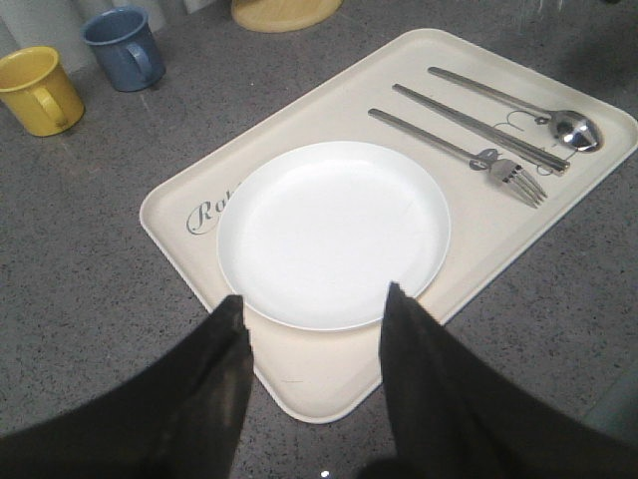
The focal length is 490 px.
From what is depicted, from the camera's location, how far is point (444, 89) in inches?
19.48

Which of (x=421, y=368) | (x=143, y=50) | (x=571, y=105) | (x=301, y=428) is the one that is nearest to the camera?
(x=421, y=368)

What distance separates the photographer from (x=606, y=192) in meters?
0.39

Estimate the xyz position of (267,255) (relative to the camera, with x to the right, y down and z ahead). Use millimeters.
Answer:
(-42, 31, 393)

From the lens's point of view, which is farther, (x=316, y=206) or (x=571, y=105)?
(x=571, y=105)

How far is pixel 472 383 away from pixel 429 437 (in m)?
0.01

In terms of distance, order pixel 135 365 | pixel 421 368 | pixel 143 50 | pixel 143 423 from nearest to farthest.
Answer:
pixel 143 423 < pixel 421 368 < pixel 135 365 < pixel 143 50

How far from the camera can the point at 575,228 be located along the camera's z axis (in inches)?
14.67

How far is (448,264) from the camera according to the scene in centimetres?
36.8

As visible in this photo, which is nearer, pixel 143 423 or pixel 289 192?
pixel 143 423

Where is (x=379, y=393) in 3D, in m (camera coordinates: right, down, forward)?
(0.038, 0.113, 0.316)

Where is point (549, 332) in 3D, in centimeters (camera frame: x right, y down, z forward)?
(15.2, 7.6, 32.6)

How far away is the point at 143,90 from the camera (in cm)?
57.2

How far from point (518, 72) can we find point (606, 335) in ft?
0.92

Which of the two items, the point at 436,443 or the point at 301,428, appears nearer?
the point at 436,443

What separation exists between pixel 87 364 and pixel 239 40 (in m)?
0.42

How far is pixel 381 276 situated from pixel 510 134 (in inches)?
7.49

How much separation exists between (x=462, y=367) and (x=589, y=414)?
0.867 feet

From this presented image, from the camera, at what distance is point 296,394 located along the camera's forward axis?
323mm

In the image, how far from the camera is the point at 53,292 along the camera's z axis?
404 mm

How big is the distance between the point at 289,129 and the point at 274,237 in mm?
135

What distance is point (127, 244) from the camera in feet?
1.40

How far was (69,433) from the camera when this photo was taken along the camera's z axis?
6.4 centimetres
